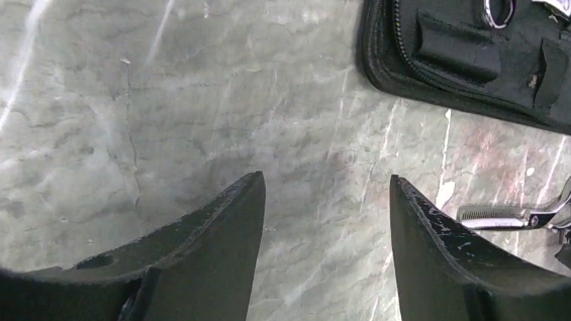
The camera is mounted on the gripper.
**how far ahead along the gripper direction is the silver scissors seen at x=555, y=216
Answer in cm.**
6.8 centimetres.

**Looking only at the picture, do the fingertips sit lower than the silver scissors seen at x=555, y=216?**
No.

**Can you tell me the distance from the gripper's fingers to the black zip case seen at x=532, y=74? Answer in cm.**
15.0 centimetres.

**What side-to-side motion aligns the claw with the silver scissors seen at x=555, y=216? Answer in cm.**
15.4 centimetres to the right.

